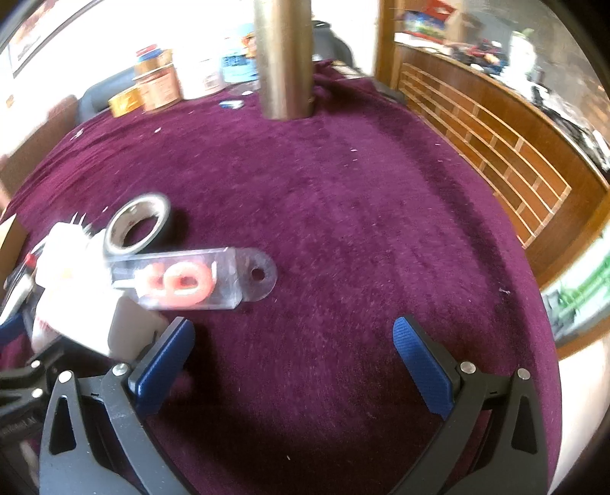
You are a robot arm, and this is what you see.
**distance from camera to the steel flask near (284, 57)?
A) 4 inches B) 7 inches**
B)

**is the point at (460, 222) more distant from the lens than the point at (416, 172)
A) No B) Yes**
A)

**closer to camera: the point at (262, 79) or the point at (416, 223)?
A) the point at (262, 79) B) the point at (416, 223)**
B)

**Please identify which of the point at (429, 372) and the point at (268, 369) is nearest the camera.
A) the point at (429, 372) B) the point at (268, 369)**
A)

